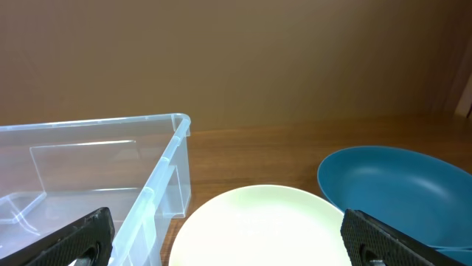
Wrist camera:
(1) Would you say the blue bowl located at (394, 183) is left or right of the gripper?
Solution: That's right.
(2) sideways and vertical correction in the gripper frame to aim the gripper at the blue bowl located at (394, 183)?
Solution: It's 256 mm to the right and 162 mm down in the gripper's frame.
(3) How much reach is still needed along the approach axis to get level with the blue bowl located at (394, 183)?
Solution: The blue bowl located at (394, 183): 242 mm.
